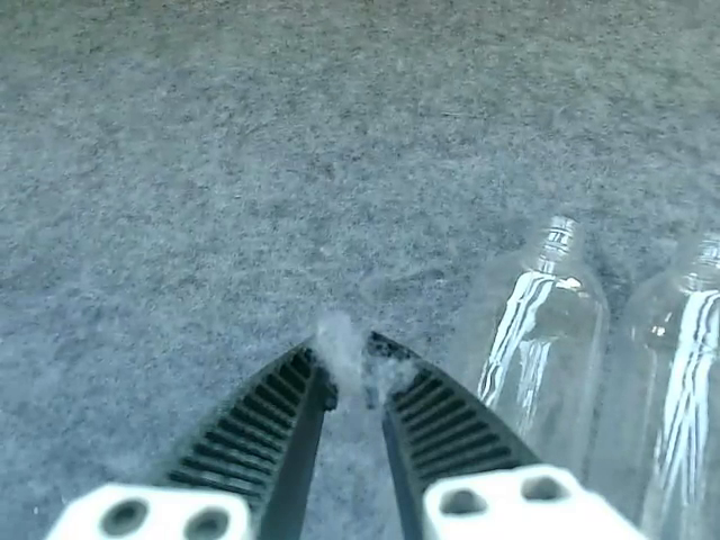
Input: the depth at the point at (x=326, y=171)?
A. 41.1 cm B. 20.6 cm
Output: B. 20.6 cm
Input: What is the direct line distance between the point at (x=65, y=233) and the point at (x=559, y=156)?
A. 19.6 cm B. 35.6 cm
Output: A. 19.6 cm
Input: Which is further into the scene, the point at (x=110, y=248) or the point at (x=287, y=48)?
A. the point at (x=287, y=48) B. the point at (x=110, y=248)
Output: A. the point at (x=287, y=48)
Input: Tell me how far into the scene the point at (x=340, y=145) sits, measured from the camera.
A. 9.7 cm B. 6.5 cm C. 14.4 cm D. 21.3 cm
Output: D. 21.3 cm
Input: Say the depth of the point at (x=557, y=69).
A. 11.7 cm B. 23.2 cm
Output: B. 23.2 cm
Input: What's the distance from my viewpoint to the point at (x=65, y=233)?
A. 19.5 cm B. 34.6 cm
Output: A. 19.5 cm
